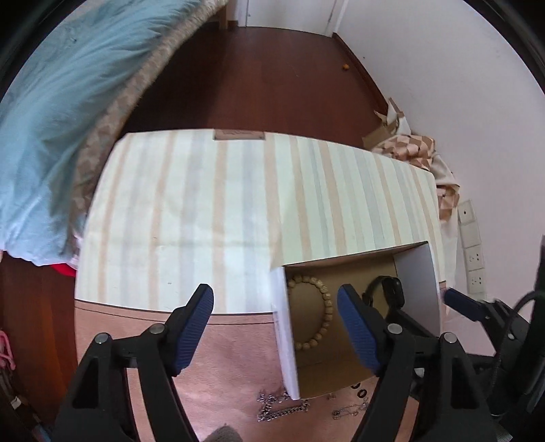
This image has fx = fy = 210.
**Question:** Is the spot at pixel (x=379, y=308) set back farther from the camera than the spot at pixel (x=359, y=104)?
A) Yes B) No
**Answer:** B

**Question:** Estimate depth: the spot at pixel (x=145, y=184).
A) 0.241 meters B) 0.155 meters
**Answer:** A

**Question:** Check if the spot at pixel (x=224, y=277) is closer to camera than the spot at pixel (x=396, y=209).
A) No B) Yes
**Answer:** B

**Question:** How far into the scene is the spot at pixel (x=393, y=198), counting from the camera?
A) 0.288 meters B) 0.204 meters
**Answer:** A

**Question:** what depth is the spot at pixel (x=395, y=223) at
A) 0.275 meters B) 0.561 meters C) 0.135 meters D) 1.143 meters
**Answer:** A

